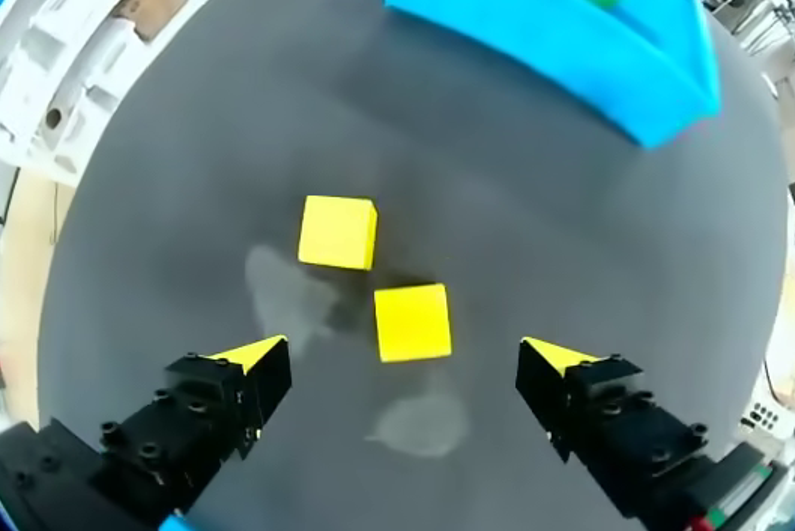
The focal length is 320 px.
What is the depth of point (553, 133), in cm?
17.5
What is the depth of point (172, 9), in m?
0.866
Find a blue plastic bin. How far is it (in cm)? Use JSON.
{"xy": [636, 57], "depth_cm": 11.7}
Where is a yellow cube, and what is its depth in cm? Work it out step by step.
Location: (409, 313)
Edge pixels: (378, 326), (447, 320)
Span in the image = sqrt((447 - 378)**2 + (326 - 320)**2) = 69 px
True span ~ 2.9 cm
Depth = focal length * true span / span in the image = 320 * 2.9 / 69 = 13.4 cm
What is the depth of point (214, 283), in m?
0.164
